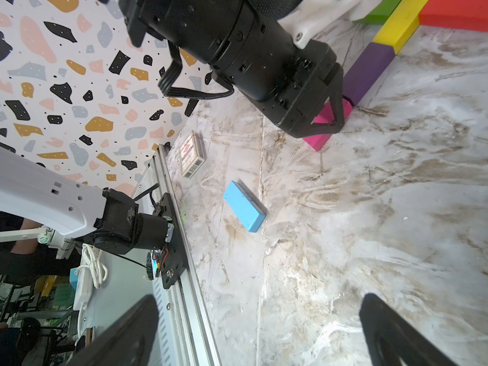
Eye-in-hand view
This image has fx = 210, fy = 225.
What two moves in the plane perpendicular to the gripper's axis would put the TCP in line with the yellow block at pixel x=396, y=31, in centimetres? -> right by 14.0 and up by 12.4
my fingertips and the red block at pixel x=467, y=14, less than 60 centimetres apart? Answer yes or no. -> yes
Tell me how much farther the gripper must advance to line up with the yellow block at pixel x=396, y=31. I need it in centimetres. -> 20.0
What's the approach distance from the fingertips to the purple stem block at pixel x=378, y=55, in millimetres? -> 198
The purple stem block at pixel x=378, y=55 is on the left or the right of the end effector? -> right
